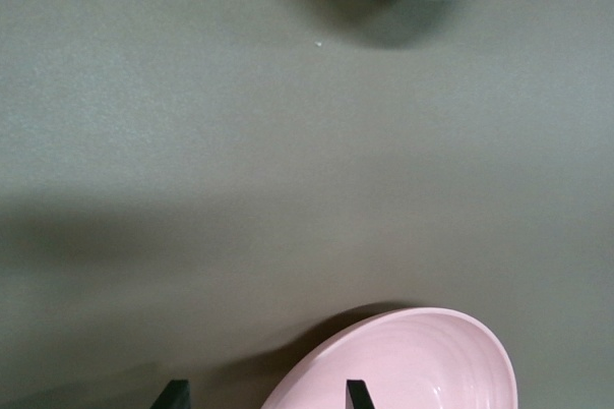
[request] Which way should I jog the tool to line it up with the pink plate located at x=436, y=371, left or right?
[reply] Right
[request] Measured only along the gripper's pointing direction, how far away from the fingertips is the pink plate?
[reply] ~3.2 in
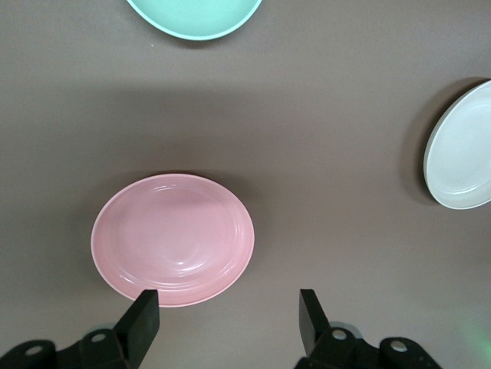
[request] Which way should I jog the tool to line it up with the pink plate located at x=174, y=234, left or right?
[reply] Left
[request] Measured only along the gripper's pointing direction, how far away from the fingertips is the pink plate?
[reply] ~8.9 in
